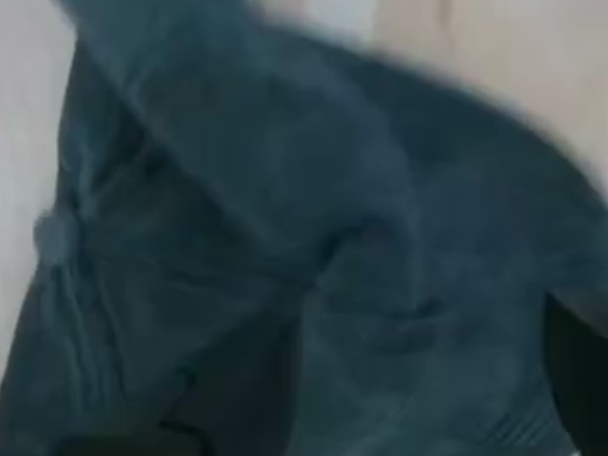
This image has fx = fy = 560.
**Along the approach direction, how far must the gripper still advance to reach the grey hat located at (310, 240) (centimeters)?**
approximately 3 cm

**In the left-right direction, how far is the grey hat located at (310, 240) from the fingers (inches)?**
1 in left

